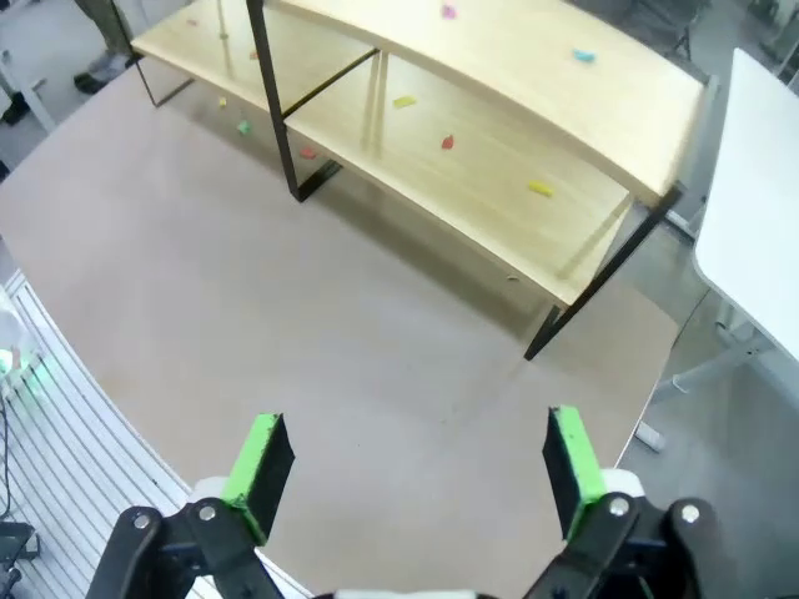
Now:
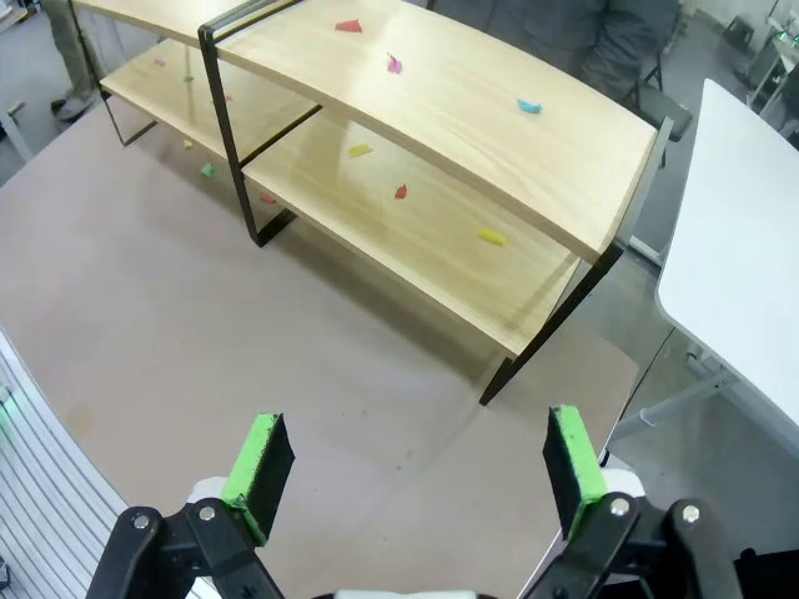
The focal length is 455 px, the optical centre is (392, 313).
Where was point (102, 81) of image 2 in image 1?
[134, 42]
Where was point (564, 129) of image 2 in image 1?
[617, 77]
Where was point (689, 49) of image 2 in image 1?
[716, 20]
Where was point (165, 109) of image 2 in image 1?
[201, 66]
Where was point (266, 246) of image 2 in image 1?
[306, 202]
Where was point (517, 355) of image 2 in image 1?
[568, 305]
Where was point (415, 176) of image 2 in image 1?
[461, 127]
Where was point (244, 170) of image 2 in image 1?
[286, 121]
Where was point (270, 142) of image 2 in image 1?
[312, 95]
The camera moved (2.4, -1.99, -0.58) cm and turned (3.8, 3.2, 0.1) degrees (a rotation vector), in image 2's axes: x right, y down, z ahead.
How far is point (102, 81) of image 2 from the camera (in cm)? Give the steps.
In image 1: (134, 42)
Lens distortion: too large to triangulate
Estimated depth ≈ 55.8 cm
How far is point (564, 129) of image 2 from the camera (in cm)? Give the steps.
In image 1: (617, 77)
Lens distortion: too large to triangulate
Estimated depth ≈ 31.8 cm
